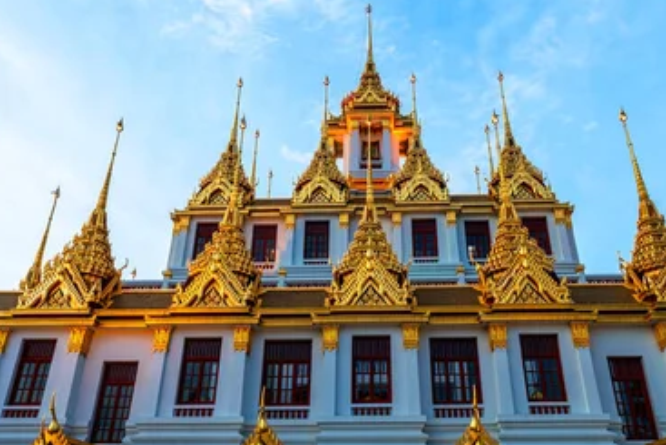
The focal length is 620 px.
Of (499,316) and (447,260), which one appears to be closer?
(499,316)

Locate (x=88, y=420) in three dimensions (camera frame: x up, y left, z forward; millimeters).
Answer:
(-5491, 6779, 17772)

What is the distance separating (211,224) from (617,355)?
17056mm

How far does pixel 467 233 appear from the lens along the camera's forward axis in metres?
26.3

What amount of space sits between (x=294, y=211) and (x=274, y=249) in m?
1.88

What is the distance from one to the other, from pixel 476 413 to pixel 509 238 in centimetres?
711

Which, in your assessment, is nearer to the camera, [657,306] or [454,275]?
[657,306]

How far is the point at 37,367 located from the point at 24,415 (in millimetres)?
1462

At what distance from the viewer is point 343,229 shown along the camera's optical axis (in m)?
26.7

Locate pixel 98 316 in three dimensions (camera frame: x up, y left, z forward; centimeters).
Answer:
(-285, 705, 1924)

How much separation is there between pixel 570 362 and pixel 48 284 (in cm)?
1591

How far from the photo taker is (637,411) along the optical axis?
17.2 metres

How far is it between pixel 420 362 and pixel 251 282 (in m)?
5.96

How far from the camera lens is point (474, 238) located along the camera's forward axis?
26149 millimetres

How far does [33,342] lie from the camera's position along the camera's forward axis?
19154 millimetres

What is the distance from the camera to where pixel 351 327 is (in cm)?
1823

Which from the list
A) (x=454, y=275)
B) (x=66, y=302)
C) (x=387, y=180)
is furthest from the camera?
(x=387, y=180)

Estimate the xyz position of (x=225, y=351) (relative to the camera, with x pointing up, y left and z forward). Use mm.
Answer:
(-3722, 3070, 18260)

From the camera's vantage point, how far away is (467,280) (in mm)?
23847

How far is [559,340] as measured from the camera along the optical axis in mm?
17650

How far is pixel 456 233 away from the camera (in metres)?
25.9

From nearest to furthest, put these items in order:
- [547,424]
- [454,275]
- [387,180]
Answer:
[547,424] → [454,275] → [387,180]

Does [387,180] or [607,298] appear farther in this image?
[387,180]
